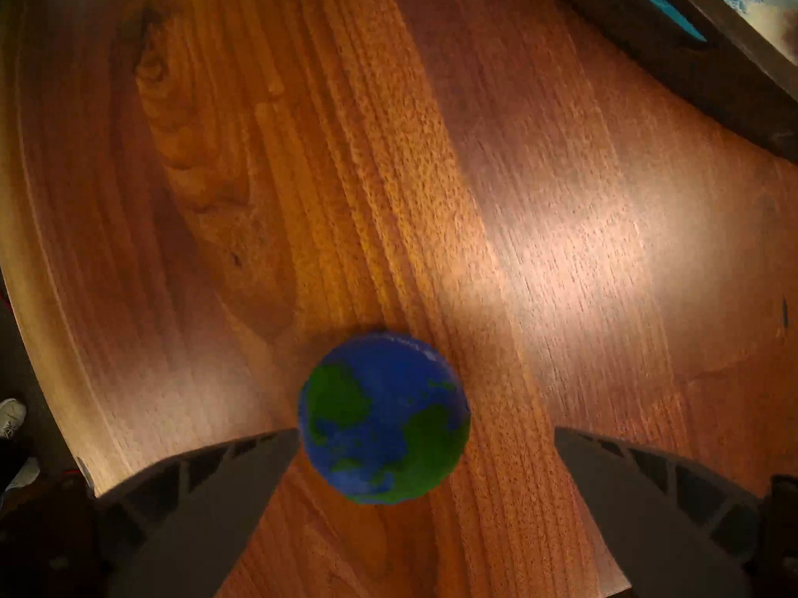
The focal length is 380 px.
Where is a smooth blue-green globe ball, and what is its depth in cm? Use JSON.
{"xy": [383, 404], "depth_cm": 11.8}
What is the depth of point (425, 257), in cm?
16.8
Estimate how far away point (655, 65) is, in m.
0.143
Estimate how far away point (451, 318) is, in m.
0.173
